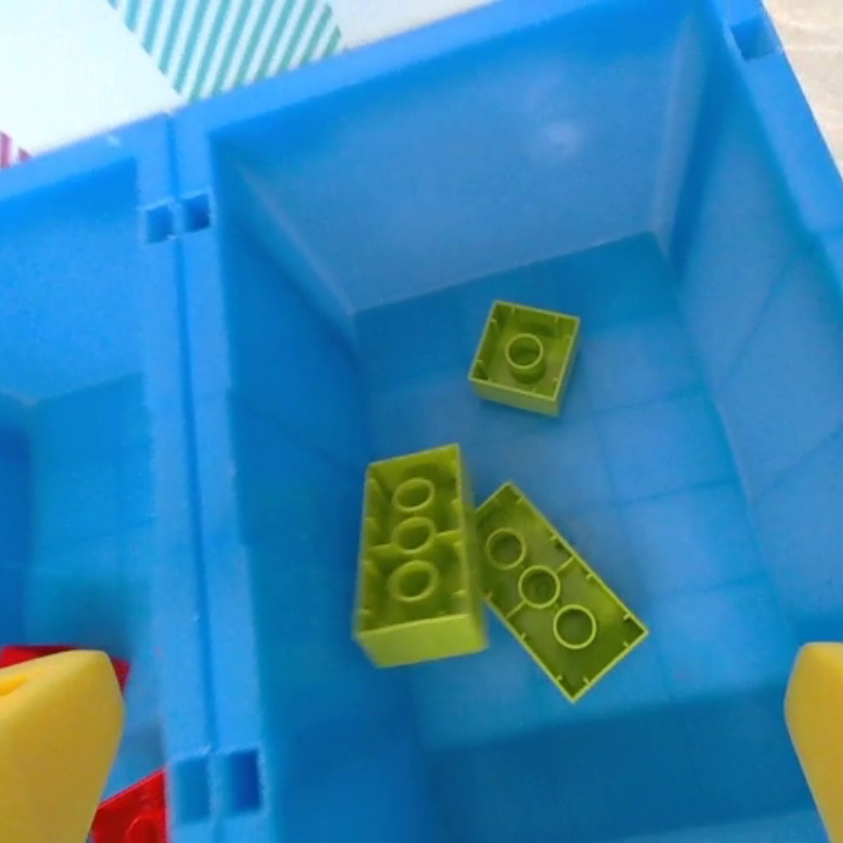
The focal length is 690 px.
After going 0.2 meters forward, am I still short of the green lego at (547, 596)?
No.
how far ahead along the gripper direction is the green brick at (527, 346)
The along-axis distance from the fingertips to the green brick at (527, 346) works out to 16.3 centimeters.
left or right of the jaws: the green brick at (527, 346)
The green brick at (527, 346) is positioned to the gripper's right.
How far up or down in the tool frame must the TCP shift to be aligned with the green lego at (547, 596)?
The TCP, moving up or down in gripper coordinates to center on the green lego at (547, 596), needs to go 7.3 centimeters down.
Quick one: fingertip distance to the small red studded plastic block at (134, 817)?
The gap between the jaw tips and the small red studded plastic block at (134, 817) is about 18.6 centimeters.
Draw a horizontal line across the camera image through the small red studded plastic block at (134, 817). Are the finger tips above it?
Yes.
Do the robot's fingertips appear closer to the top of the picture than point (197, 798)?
Yes.
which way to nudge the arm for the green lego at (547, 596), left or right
Relative to my fingers, the green lego at (547, 596) is on my right.
